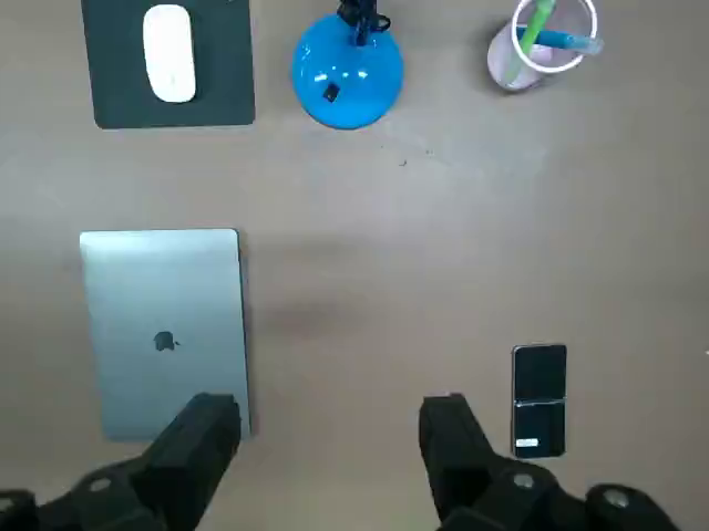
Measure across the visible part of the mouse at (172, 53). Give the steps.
Physical size ≈ 6.0 cm
Endpoints: (145, 55), (193, 52)
Size in the image = √((193 - 145)² + (55 - 52)²) = 48 px
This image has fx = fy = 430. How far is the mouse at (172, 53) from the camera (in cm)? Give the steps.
Distance from the camera = focal length · physical size / size in the image = 430 · 6.0 / 48 = 53.8 cm
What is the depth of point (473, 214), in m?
0.570
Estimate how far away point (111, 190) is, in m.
0.565
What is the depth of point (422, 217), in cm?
57.1
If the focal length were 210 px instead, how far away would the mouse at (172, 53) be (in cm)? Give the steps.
Distance from the camera = focal length · physical size / size in the image = 210 · 6.0 / 48 = 26.2 cm
